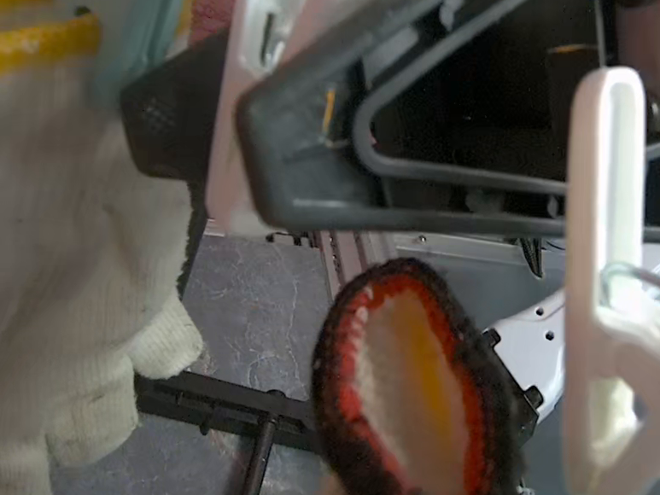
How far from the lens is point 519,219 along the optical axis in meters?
0.088

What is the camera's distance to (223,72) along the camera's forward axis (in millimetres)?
103

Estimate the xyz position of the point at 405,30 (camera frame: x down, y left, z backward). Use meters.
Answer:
(-0.027, -0.010, -0.074)

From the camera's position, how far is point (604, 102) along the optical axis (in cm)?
7.2

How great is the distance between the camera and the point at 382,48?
0.239ft

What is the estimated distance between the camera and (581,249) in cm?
7.2

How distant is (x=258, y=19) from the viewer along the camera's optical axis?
0.089 metres

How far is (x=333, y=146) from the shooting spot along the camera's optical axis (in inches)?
2.88

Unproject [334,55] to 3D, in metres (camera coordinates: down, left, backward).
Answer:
(-0.022, -0.001, -0.070)

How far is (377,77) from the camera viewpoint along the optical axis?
7.4 cm

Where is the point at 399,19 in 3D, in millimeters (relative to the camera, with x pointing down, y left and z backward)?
(-27, -9, -71)

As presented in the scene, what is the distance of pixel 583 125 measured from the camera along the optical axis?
0.236ft
